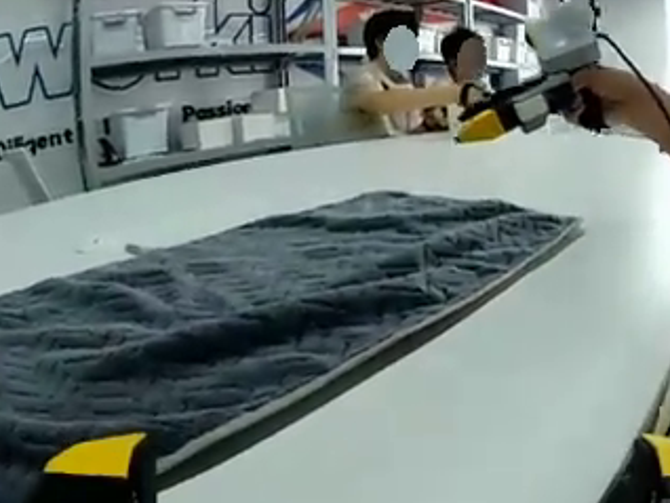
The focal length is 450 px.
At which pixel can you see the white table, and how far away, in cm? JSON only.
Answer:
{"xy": [445, 449], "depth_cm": 17.3}

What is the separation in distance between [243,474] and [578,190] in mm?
625

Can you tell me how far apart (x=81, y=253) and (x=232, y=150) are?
81.13 inches

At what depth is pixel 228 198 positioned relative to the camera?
723mm

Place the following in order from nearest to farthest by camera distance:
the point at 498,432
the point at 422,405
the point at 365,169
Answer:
the point at 498,432
the point at 422,405
the point at 365,169

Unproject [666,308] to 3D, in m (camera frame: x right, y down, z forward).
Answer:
(0.230, 0.043, 0.248)

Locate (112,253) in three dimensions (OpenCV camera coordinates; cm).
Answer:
(-26.7, 0.4, 48.5)

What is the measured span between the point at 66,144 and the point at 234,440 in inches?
108.44

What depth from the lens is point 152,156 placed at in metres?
2.20

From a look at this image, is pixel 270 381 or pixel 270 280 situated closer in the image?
pixel 270 381

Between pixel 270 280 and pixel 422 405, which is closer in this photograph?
pixel 422 405

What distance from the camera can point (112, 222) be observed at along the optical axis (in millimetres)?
649

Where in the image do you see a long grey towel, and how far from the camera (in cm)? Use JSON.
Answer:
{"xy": [192, 333], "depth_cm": 25.3}

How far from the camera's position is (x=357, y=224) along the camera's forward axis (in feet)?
1.55

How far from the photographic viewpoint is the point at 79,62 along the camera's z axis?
220.4cm

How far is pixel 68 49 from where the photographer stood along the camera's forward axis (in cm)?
216.2

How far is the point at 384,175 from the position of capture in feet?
2.67

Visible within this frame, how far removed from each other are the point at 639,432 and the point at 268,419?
175mm

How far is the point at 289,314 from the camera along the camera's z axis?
0.27 metres
